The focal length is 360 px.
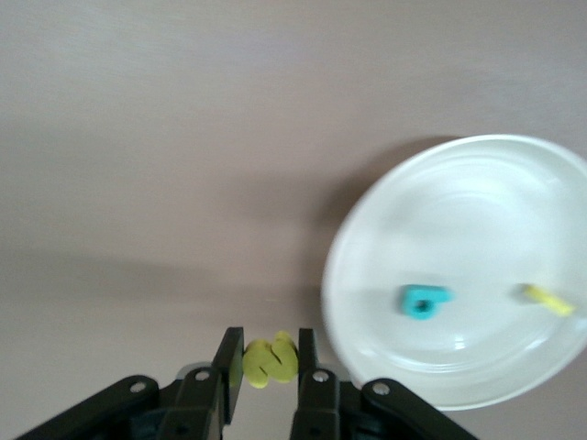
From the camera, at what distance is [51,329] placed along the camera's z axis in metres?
0.250

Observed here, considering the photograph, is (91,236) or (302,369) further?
(91,236)

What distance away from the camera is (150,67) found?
209 mm

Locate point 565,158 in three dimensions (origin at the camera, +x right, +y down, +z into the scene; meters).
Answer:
(0.165, -0.039, 0.216)

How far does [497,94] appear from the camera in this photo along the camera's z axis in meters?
0.225

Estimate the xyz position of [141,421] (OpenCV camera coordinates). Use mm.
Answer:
(-45, 59, 103)

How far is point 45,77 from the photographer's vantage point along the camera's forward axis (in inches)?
8.15

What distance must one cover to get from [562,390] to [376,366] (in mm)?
168

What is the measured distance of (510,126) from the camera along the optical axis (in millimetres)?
231

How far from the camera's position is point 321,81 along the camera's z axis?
217mm

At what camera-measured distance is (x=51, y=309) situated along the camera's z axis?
24.6cm

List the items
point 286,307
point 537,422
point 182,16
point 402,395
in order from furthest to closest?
point 537,422 > point 286,307 > point 182,16 > point 402,395

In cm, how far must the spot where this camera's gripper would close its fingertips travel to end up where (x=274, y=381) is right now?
12.6

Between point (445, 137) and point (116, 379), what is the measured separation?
0.956 ft

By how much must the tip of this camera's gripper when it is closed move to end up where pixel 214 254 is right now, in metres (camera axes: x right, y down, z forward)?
(-0.045, -0.037, 0.078)

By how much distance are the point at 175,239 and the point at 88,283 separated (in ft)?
0.227

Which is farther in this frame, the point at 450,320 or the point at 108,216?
the point at 450,320

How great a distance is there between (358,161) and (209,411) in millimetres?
175

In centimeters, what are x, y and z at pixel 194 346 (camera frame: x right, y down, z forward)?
(-7.4, 9.2, 26.0)

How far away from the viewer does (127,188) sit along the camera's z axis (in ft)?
0.744

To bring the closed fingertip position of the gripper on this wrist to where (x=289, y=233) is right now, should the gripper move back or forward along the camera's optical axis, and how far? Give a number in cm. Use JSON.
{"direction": "forward", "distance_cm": 7.8}

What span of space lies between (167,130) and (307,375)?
0.170 meters

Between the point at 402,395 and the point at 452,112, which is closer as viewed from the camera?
the point at 402,395

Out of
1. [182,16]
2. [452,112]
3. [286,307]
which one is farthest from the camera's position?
[286,307]

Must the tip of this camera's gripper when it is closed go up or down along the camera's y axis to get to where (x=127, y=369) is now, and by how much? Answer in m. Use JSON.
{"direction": "down", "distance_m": 0.051}

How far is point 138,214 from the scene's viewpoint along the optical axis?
9.13 inches

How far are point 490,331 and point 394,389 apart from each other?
20.1 cm
